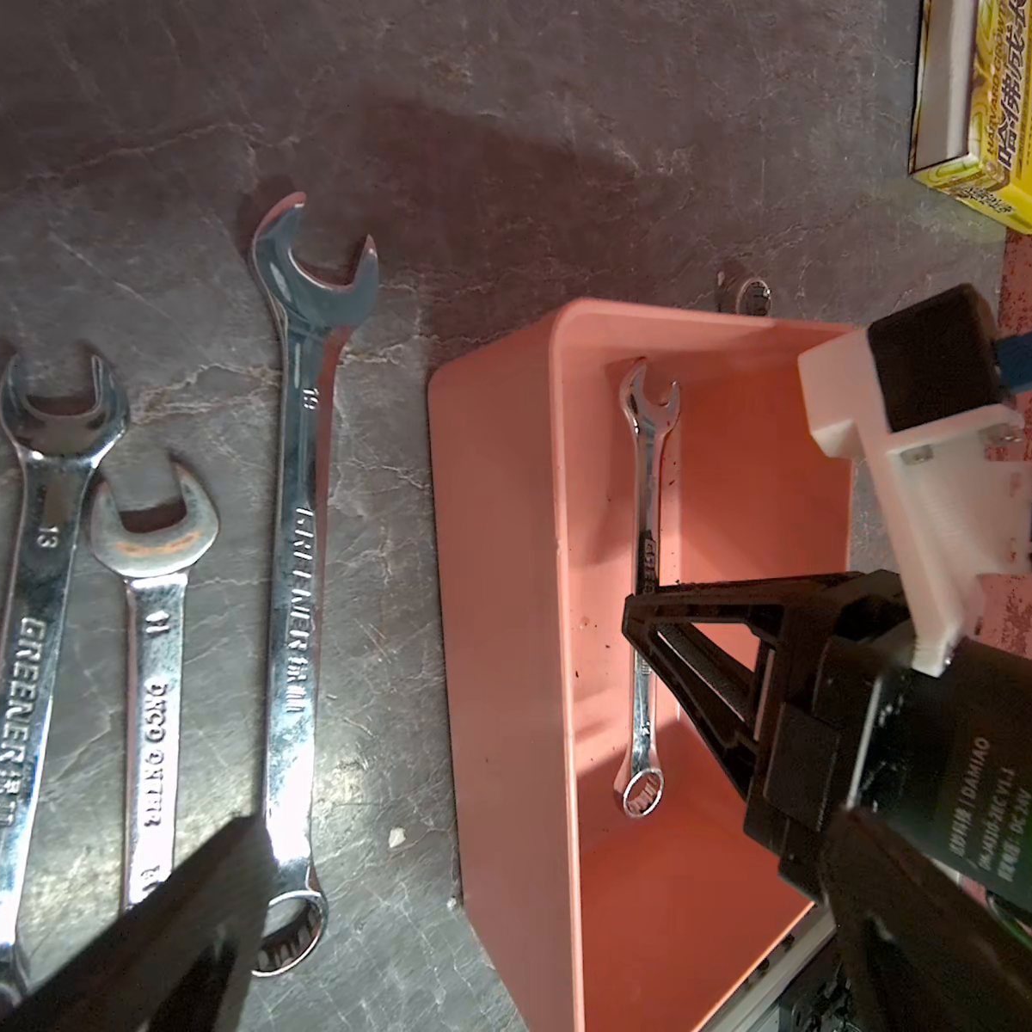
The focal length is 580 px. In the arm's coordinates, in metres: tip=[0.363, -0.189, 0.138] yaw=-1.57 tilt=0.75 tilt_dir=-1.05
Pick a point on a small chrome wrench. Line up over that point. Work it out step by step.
Small chrome wrench: pixel (151, 561)
Going straight down, the gripper lands at: (316, 640)
Offset right in the picture ≈ -0.043 m
Offset up in the picture ≈ 0.031 m
Picture right, in the arm's axes = (cos(yaw), sin(yaw)) = (cos(-1.57), sin(-1.57)) = (0.001, -1.000)
Picture up, in the arm's axes = (-sin(yaw), cos(yaw)) = (1.000, 0.001)
Move = offset right × picture right + offset up × picture up = -0.043 × (0.001, -1.000) + 0.031 × (1.000, 0.001) = (0.031, 0.043) m
New position = tip + move = (0.363, -0.189) + (0.031, 0.043) = (0.394, -0.146) m
Distance to move = √(0.031² + 0.043²) = 0.053 m
Lined up already (within 0.02 m)? 0.053 ≥ 0.02, so no
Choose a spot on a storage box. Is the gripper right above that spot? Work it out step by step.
Storage box: pixel (628, 915)
Going straight down, the gripper lands at: (316, 640)
Offset right in the picture ≈ 0.115 m
Offset up in the picture ≈ -0.133 m
Picture right, in the arm's axes = (cos(yaw), sin(yaw)) = (cos(-1.57), sin(-1.57)) = (0.001, -1.000)
Picture up, in the arm's axes = (-sin(yaw), cos(yaw)) = (1.000, 0.001)
Move = offset right × picture right + offset up × picture up = 0.115 × (0.001, -1.000) + (-0.133) × (1.000, 0.001) = (-0.133, -0.115) m
New position = tip + move = (0.363, -0.189) + (-0.133, -0.115) = (0.230, -0.304) m
Distance to move = √((-0.133)² + (-0.115)²) = 0.176 m
Lined up (within 0.02 m)? 0.176 ≥ 0.02, so no
